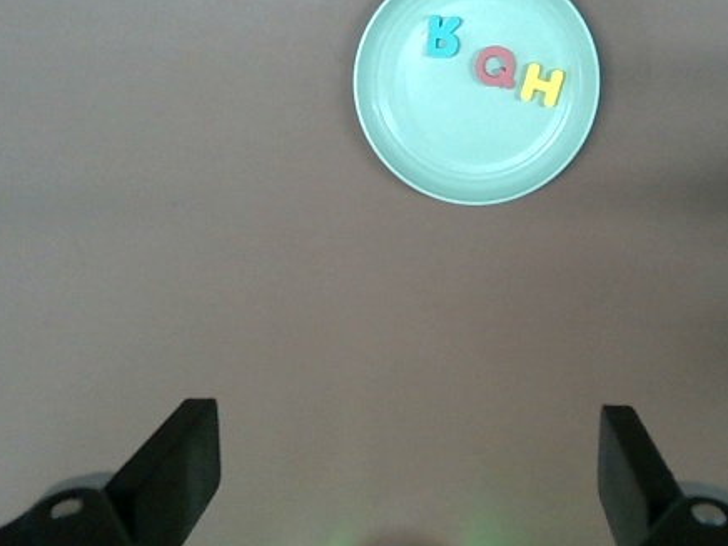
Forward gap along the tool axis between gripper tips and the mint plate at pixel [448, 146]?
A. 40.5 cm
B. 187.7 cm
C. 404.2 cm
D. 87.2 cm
A. 40.5 cm
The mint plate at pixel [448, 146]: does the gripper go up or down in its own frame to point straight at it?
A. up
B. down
A. up
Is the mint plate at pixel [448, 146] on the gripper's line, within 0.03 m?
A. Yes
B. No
B. No
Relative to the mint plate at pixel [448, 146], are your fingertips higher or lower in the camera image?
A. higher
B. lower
B. lower
